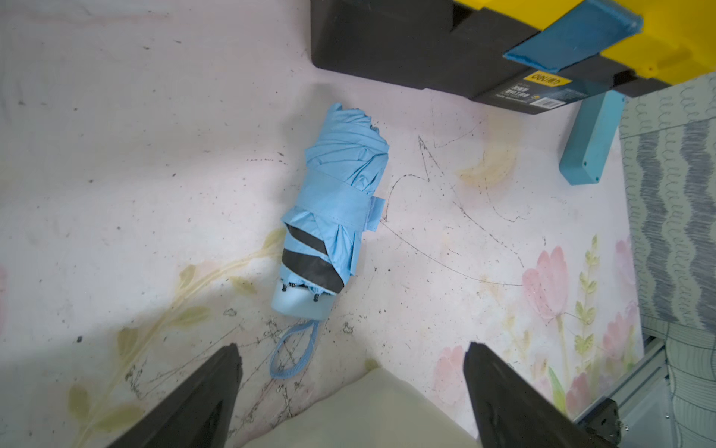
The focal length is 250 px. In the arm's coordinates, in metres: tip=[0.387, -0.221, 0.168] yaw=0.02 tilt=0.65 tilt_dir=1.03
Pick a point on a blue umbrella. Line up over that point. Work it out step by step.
Blue umbrella: pixel (336, 209)
Going straight down, the gripper lands at: (299, 295)
Offset right in the image ≈ 0.025 m
Offset up in the image ≈ 0.064 m
Image right, in the arm's axes = (cos(yaw), sin(yaw)) = (cos(0.02), sin(0.02)) = (1.000, 0.020)
Image up, in the arm's axes = (-sin(yaw), cos(yaw)) = (-0.020, 1.000)
Move = offset right · image right + offset up · image up = 0.025 · (1.000, 0.020) + 0.064 · (-0.020, 1.000) = (0.024, 0.065) m
New position = tip + move = (0.387, -0.221) + (0.024, 0.065) = (0.411, -0.156) m
Length of the move = √(0.024² + 0.065²) = 0.069 m
Lined up before moving (within 0.02 m)? 0.069 ≥ 0.02, so no
